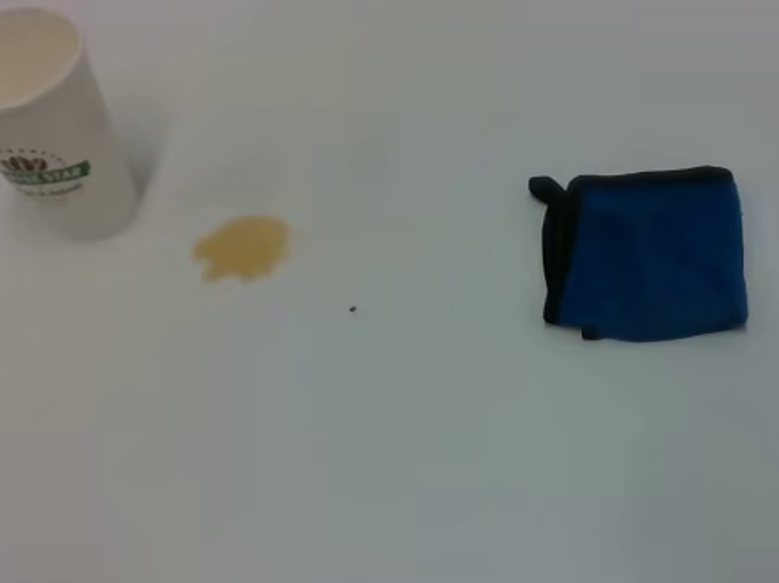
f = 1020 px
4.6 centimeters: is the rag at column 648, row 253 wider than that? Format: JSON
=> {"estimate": true}
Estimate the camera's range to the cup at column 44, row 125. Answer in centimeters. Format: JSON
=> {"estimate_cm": 54.4}
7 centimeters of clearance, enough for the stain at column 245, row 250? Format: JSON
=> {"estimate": true}
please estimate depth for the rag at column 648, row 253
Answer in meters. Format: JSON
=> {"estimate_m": 0.587}
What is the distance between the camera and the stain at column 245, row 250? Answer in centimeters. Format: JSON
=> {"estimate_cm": 62.2}
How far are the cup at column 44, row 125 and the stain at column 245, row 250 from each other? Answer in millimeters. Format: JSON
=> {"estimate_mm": 127}
